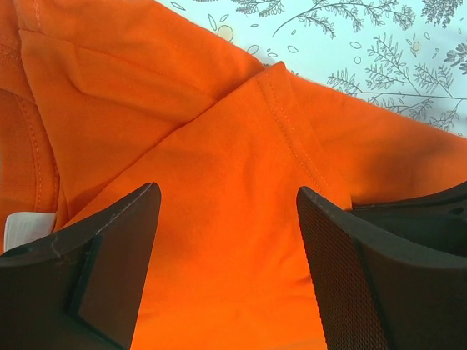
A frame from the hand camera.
How far from the tips of my gripper is the orange cloth at (112, 96)?
Answer: approx 83 mm
left or right to line up w/ the small white label at (24, 227)?
Answer: Left for the small white label at (24, 227).
